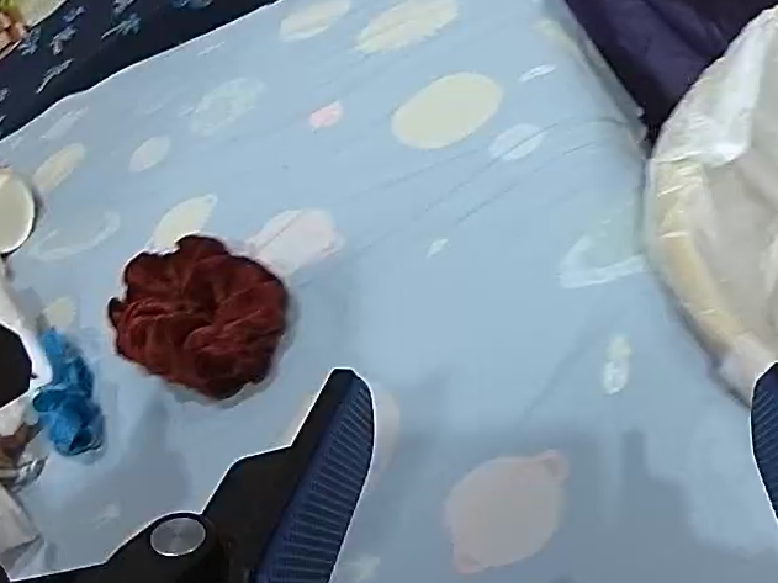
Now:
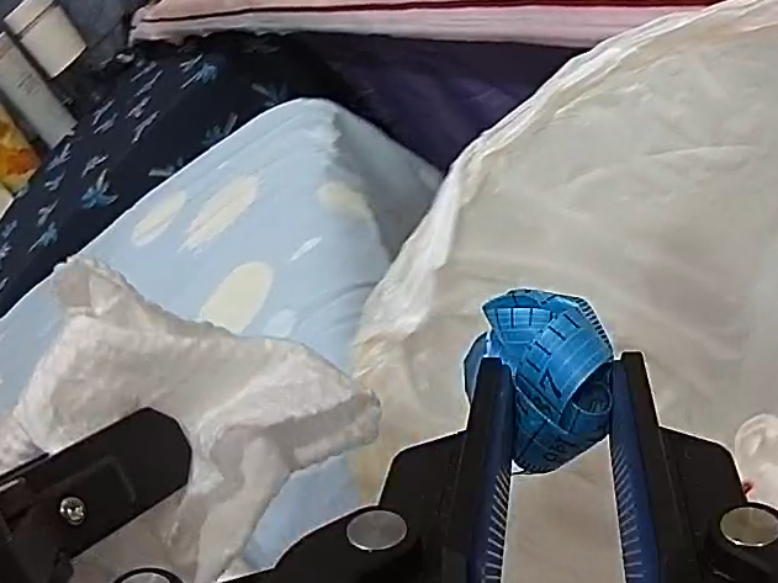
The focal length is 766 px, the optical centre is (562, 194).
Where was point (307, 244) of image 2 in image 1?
[537, 70]
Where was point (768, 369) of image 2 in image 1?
out of view
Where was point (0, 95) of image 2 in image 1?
out of view
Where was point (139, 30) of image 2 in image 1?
out of view
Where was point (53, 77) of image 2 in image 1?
out of view
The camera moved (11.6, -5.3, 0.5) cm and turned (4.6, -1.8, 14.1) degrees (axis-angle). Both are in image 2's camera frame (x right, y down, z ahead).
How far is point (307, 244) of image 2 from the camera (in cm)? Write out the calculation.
In image 1: (537, 70)
Lens distortion: too large to triangulate
Depth ≈ 36.5 cm
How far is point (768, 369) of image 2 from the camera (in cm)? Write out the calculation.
In image 1: out of view, so can't triangulate
Depth ≈ 40.4 cm
